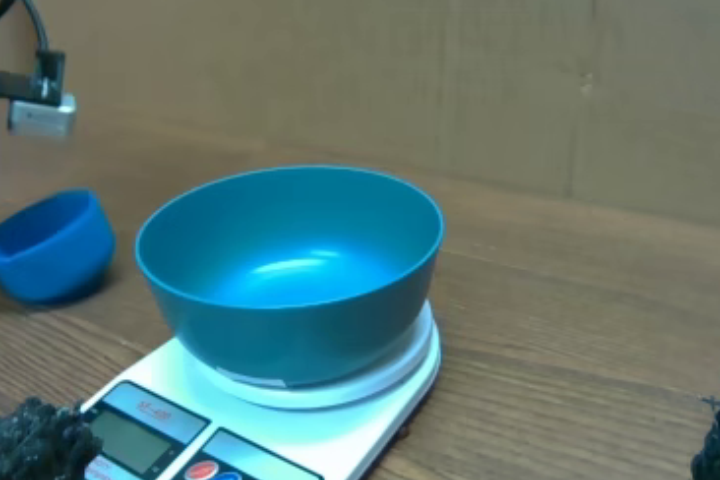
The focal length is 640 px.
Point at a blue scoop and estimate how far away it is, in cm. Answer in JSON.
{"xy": [46, 252], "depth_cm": 43.5}
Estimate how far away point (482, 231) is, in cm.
57.6
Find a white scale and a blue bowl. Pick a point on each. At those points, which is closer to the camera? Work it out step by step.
White scale: at (231, 465), depth ~ 30.7 cm
Blue bowl: at (288, 254), depth ~ 43.2 cm
Comparison: 30.7 < 43.2
Closer to the camera: white scale
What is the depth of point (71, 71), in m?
0.944
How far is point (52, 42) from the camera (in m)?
0.941
